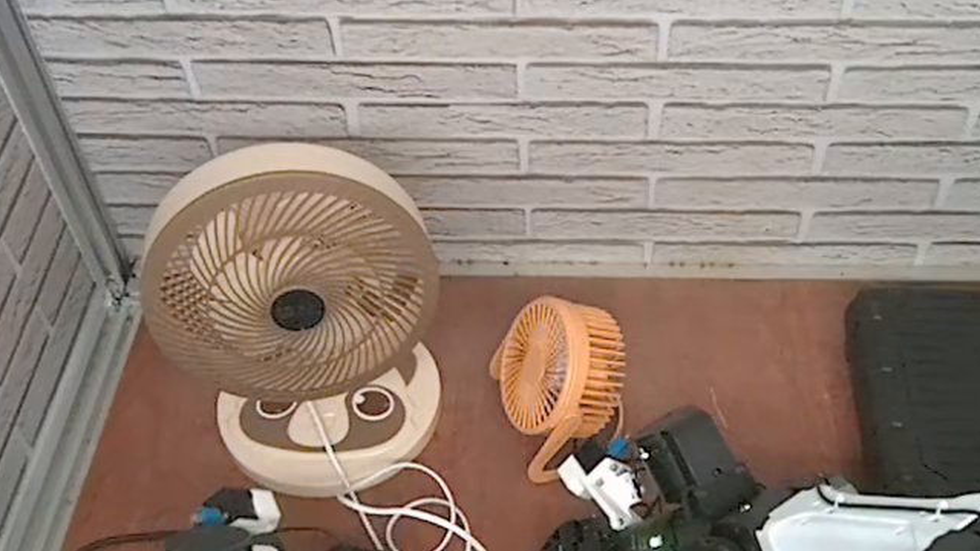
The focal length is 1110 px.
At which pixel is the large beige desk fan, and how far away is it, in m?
(297, 283), 0.873 m
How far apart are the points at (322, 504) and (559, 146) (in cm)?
43.0
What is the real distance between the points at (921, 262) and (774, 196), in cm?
20.2
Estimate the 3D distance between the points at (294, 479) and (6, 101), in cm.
45.0
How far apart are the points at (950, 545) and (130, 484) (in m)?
0.78
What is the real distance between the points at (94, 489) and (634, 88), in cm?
64.6
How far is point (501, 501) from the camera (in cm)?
104.5
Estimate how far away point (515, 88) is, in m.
1.09
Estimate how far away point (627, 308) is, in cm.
122.3
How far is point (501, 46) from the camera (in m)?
1.05
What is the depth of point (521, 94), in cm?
108.8
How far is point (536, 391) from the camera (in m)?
1.02
